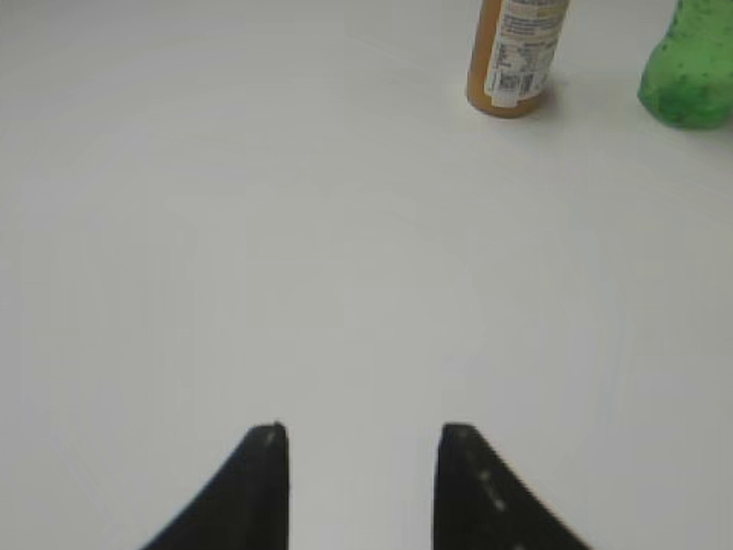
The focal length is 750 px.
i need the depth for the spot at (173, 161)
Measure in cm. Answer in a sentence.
The distance from the camera to the spot at (173, 161) is 45.6 cm.

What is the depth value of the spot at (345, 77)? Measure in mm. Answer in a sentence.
The spot at (345, 77) sits 516 mm from the camera.

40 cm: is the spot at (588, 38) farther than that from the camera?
yes

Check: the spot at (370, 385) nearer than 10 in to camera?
no

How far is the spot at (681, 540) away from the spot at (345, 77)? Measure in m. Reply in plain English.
Straight-line distance, the spot at (681, 540) to the spot at (345, 77): 0.347 m.

